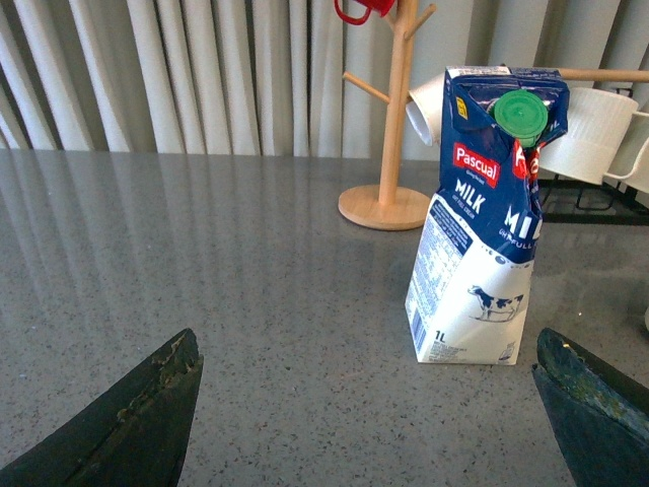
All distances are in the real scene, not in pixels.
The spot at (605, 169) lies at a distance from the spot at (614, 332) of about 8.9 inches.
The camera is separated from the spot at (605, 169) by 18.6 inches.
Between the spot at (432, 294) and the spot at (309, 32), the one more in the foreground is the spot at (432, 294).
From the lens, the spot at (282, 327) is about 13.2 inches away.
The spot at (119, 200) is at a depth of 21.6 inches.
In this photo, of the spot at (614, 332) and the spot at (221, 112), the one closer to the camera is the spot at (614, 332).
